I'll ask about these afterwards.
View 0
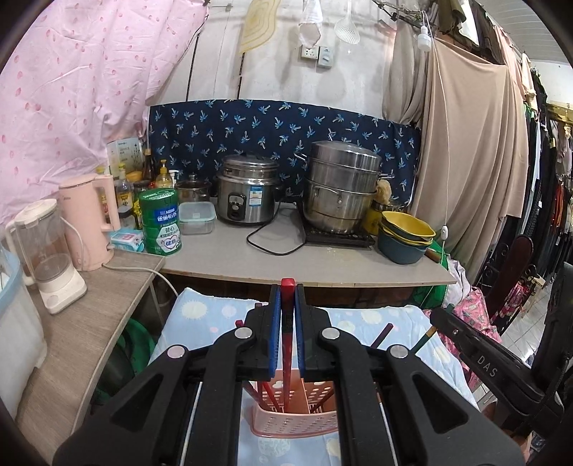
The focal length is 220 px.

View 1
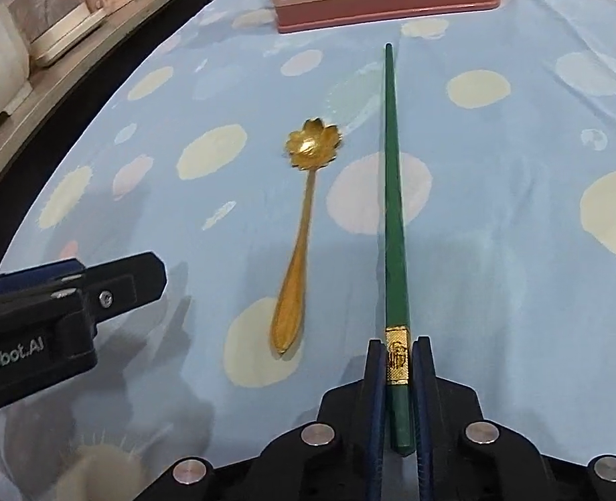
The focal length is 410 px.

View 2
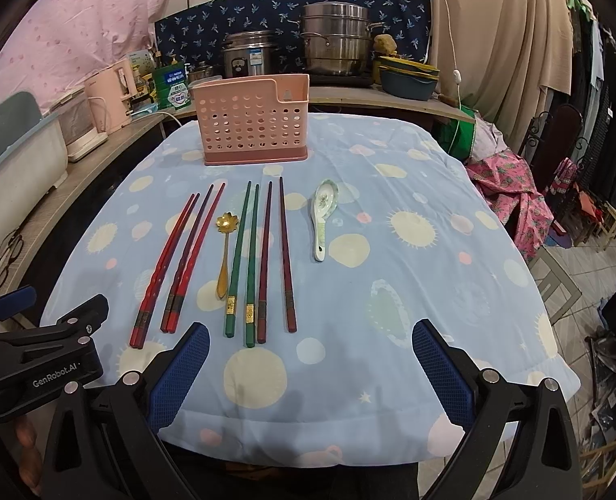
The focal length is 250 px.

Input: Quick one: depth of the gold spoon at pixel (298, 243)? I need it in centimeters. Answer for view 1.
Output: approximately 17.2 centimetres
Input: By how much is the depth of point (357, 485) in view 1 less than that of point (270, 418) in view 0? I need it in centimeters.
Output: 11.8 centimetres
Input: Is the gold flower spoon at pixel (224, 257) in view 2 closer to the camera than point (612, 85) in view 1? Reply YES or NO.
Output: NO
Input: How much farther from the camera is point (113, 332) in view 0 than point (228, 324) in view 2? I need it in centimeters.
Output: 9.0 centimetres
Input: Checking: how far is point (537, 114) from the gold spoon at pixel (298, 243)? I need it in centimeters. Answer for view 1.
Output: approximately 12.8 centimetres
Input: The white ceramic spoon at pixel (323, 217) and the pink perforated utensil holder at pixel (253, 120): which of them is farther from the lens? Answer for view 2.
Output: the pink perforated utensil holder
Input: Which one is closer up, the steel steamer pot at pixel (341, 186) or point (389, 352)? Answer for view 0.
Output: point (389, 352)
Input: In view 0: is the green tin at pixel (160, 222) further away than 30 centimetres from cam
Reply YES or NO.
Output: YES
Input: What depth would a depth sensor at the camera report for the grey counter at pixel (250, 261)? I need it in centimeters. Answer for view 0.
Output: approximately 65.2 centimetres
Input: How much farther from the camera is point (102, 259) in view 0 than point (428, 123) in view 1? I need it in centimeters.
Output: 26.0 centimetres
